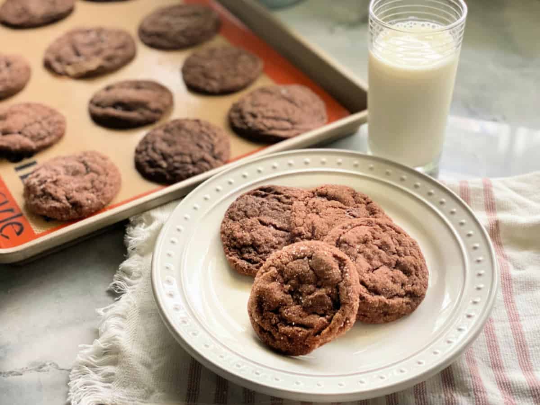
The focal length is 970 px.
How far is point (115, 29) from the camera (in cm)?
96.0
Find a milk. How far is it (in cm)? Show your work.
Position in the image: (411, 91)
Endpoints: (403, 162), (417, 22)
Span in the image = sqrt((417 - 403)^2 + (162 - 22)^2) = 141 px
Real span ≈ 10.5 cm
Distance = focal length * real span / span in the image = 970 * 10.5 / 141 = 72.2 cm
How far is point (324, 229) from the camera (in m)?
0.649
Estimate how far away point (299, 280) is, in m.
0.596
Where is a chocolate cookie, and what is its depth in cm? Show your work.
Position in the image: (303, 297)
Endpoints: (263, 341), (343, 254)
Span in the image = sqrt((343 - 263)^2 + (341 - 254)^2) = 118 px
Real span ≈ 7.2 cm
Distance = focal length * real span / span in the image = 970 * 7.2 / 118 = 59.2 cm
